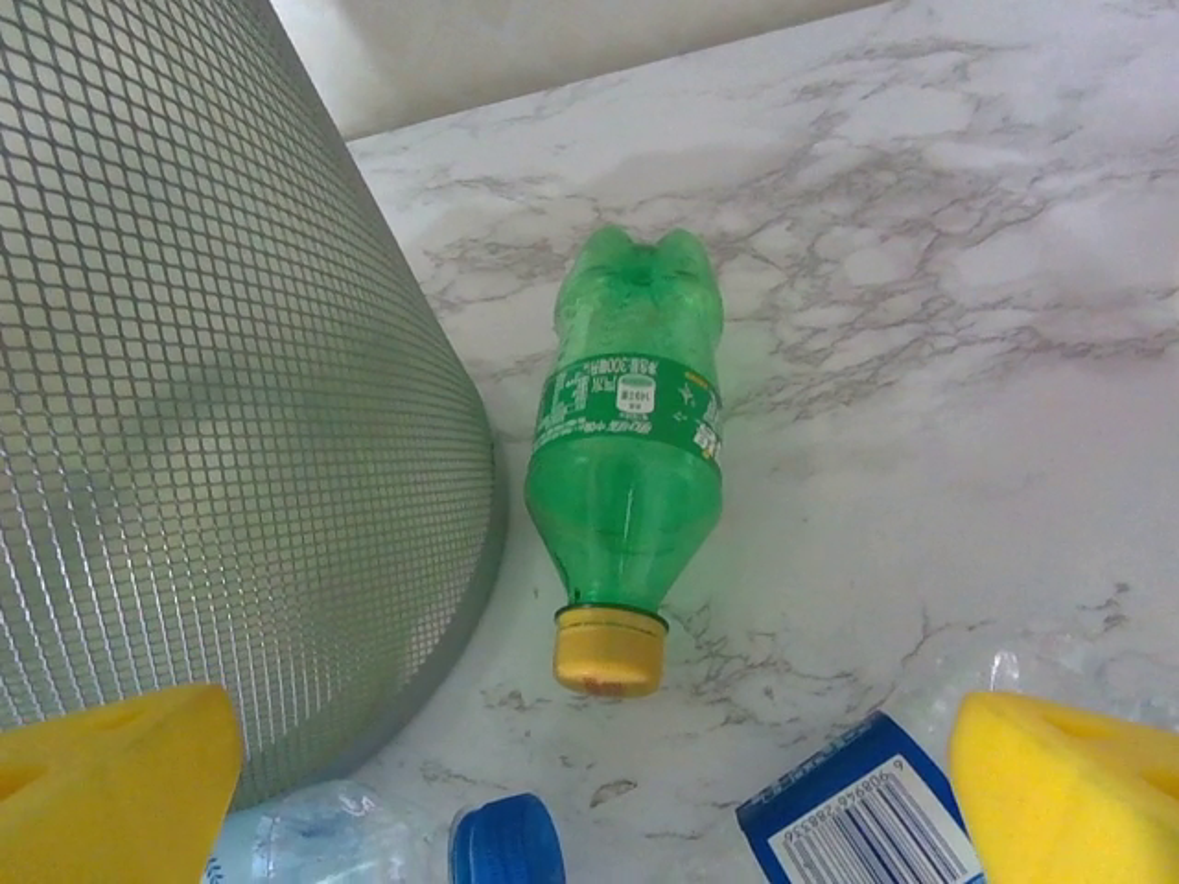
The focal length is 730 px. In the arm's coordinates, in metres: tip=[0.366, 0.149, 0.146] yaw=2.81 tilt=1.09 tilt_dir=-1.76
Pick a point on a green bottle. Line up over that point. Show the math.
Green bottle: at (627, 442)
Where the gripper would land: (727, 861)
Error right in the image ≈ -0.010 m
Error up in the image ≈ 0.098 m
Image right, in the arm's axes = (cos(yaw), sin(yaw)) = (cos(2.81), sin(2.81)) = (-0.946, 0.326)
Image up, in the arm's axes = (-sin(yaw), cos(yaw)) = (-0.326, -0.946)
Move = error right × image right + error up × image up = -0.010 × (-0.946, 0.326) + 0.098 × (-0.326, -0.946) = (-0.022, -0.096) m
New position = tip + move = (0.366, 0.149) + (-0.022, -0.096) = (0.344, 0.053) m
Length of the move = √((-0.022)² + (-0.096)²) = 0.098 m
Lined up before the move (within 0.02 m)? 0.098 ≥ 0.02, so no
